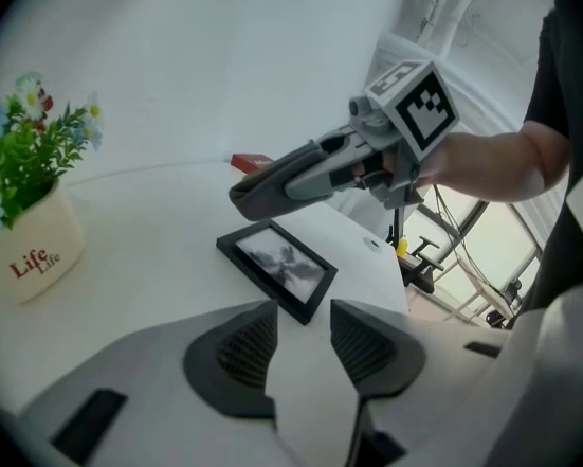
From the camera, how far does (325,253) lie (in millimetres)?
300

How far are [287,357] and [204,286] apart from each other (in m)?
0.111

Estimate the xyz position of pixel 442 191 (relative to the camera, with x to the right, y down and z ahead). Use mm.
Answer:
(1908, -515, 1478)

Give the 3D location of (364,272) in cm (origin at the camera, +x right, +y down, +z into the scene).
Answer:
(14.7, 8.2, 30.1)

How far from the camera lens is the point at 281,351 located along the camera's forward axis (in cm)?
13.8

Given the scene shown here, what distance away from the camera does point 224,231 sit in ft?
0.773

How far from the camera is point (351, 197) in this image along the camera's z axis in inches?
61.99

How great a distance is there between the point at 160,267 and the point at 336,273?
253 mm

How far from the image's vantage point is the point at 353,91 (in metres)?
0.965

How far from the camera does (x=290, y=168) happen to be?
15.9 centimetres

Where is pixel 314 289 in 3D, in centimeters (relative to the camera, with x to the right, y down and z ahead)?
(3.1, 7.7, 21.1)

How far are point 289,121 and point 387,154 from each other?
644mm

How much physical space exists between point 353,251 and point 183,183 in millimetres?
395

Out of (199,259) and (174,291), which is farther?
(199,259)

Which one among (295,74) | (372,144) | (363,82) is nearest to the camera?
(372,144)

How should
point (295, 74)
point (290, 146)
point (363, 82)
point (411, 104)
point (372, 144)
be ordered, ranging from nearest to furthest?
point (411, 104), point (372, 144), point (295, 74), point (290, 146), point (363, 82)

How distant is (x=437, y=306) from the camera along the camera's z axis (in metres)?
1.851

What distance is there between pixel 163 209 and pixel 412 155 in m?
0.325

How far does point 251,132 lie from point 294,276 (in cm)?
49.3

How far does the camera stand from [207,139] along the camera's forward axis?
35.7 cm

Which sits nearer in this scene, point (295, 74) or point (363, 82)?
point (295, 74)

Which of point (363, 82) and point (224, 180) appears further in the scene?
point (363, 82)

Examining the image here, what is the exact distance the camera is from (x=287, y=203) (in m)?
0.180
